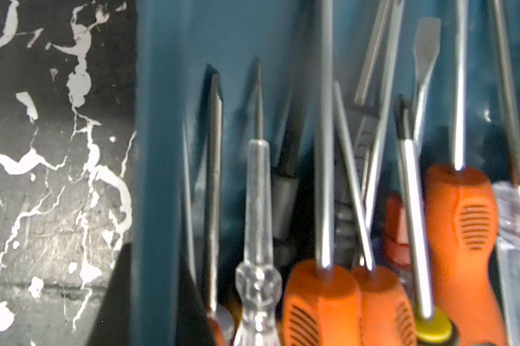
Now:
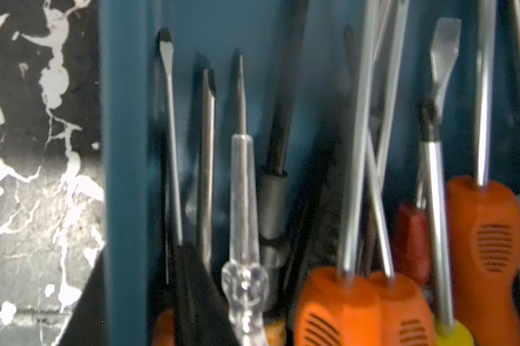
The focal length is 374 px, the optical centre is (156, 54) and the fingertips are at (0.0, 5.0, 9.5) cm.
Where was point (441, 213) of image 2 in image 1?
[418, 202]
